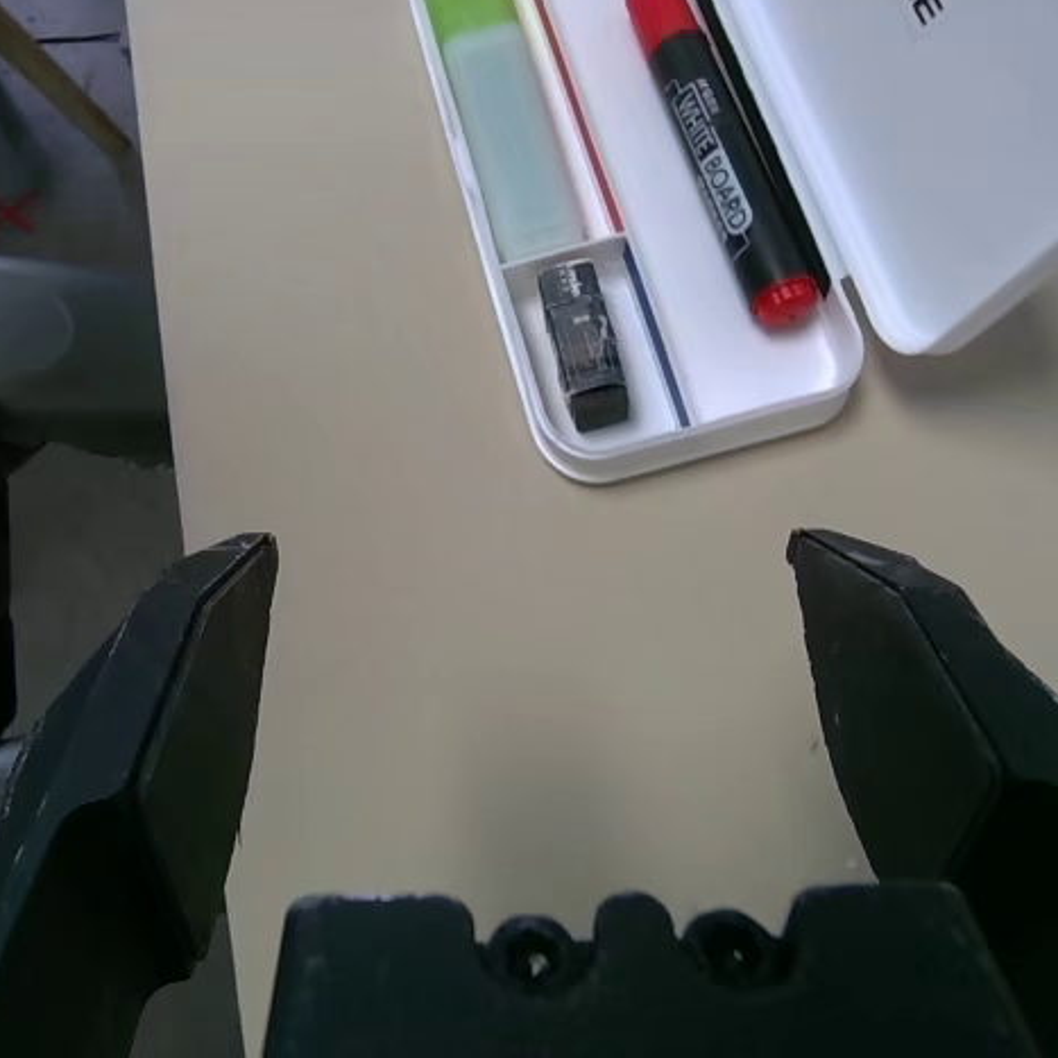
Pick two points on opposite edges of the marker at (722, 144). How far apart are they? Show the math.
True size ~ 1.7 cm
Edge pixels: (689, 159), (747, 133)
Size in the image = sqrt((747 - 689)**2 + (159 - 133)**2) = 64 px
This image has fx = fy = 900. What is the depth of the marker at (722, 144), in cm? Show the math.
Depth = focal length * true size / size in the image = 900 * 1.7 / 64 = 23.9 cm
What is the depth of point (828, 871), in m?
0.200
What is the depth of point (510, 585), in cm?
22.8
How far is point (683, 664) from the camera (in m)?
0.218
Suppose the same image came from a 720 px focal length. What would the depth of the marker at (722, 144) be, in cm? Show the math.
Depth = focal length * true size / size in the image = 720 * 1.7 / 64 = 19.1 cm
